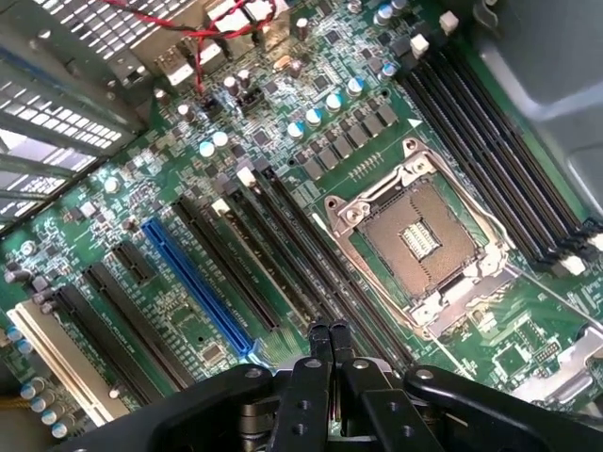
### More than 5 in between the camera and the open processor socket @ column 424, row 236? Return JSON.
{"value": true}

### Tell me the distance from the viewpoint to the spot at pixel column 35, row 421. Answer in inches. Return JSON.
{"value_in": 8.0}

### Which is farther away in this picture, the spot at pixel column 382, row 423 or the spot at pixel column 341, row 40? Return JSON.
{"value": "spot at pixel column 341, row 40"}

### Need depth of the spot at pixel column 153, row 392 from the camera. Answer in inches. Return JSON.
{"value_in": 8.2}

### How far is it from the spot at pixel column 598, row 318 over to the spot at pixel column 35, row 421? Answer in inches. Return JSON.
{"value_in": 13.0}

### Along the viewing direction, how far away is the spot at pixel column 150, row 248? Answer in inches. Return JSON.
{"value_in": 8.2}

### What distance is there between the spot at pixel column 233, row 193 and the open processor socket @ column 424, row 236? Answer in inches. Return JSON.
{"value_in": 4.3}

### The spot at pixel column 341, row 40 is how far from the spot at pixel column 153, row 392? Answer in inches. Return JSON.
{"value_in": 8.9}

